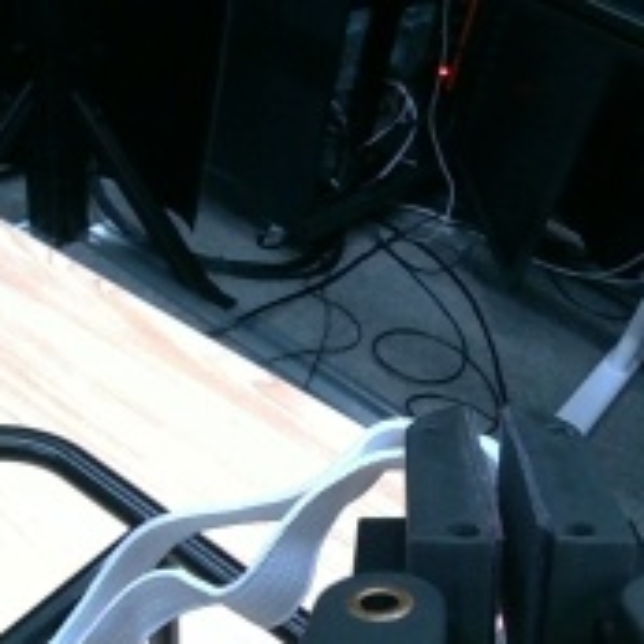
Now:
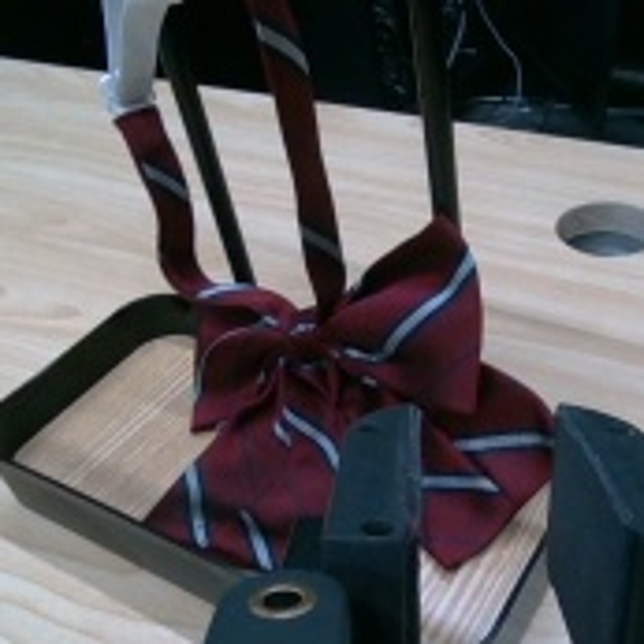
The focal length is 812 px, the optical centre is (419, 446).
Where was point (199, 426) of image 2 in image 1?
out of view
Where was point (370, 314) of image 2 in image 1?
out of view
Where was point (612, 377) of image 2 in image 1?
out of view
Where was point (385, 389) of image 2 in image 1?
out of view
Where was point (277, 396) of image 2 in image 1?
out of view
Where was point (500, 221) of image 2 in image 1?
hidden
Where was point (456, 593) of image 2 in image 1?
out of view
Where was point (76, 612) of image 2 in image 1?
out of view
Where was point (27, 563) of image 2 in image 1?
out of view
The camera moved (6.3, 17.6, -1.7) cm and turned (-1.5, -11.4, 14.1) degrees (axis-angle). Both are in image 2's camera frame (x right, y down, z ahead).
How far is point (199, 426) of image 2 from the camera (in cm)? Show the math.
Same point in image 1: out of view, so can't triangulate
Depth by eye ≈ 29.6 cm
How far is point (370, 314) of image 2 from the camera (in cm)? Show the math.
Same point in image 1: out of view, so can't triangulate
Depth by eye ≈ 24.3 cm
